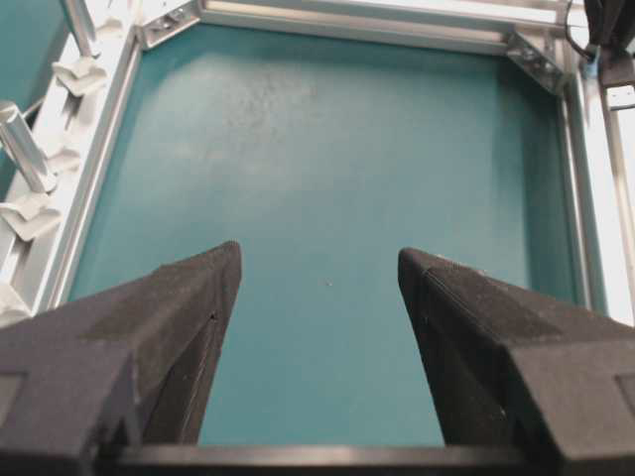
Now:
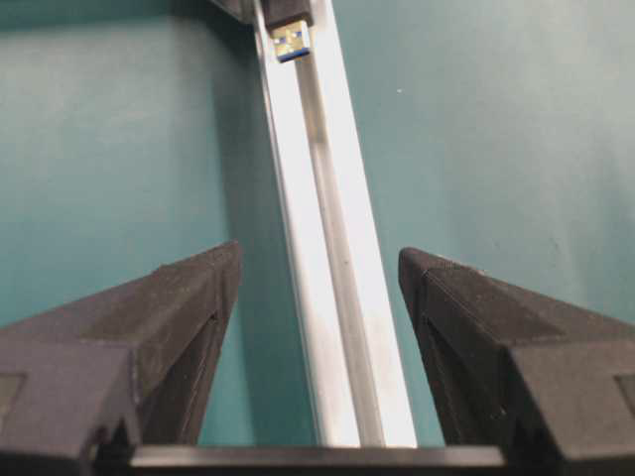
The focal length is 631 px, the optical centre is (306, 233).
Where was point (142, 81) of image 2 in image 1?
[469, 119]
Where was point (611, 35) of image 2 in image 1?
out of view
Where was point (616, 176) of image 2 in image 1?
out of view
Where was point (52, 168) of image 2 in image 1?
[401, 163]
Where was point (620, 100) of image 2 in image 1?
out of view
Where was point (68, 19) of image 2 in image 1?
[419, 67]
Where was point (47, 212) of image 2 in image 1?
[396, 192]
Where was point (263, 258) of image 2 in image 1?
[553, 259]
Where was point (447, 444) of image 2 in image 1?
on the gripper
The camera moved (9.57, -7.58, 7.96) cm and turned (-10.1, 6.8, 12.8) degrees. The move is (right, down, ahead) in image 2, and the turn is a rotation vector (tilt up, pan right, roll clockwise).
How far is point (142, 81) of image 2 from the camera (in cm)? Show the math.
Same point in image 1: (469, 119)
Lens distortion: small
Without the rotation = (469, 119) rotated by (10.1, -6.8, -12.8) degrees = (355, -23)
Parallax in x = 355 - 142 = 213 px
Pixels from centre = 355 - 306 = 49 px
Depth = (focal length × move right - pixels from centre × move ahead) / parallax = (631 × 9.57 - 49 × 7.96) / 213 = (6038.67 - 390.04) / 213 = 5648.63 / 213 = 26.5 cm
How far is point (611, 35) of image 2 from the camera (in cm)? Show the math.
Same point in image 1: out of view, so can't triangulate
Depth by eye ≈ 28.7 cm
